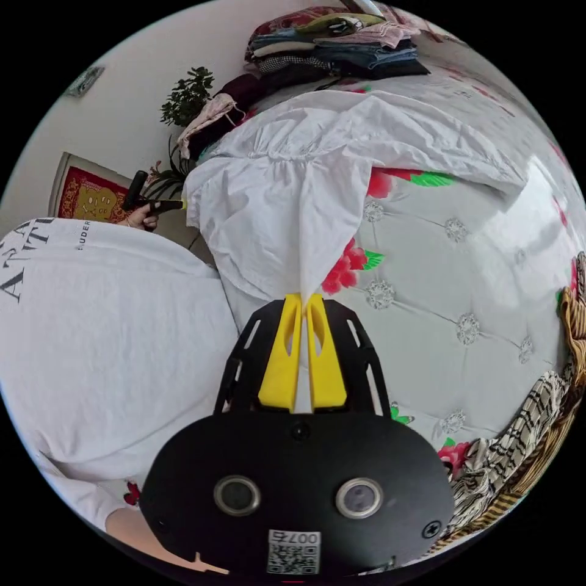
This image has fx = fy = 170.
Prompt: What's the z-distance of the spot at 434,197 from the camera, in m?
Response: 0.222 meters from the camera.

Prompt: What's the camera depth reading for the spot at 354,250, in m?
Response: Roughly 0.286 meters from the viewpoint.

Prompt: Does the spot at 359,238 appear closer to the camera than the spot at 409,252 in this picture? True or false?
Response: False

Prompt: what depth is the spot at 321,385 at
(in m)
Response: Its depth is about 0.064 meters.

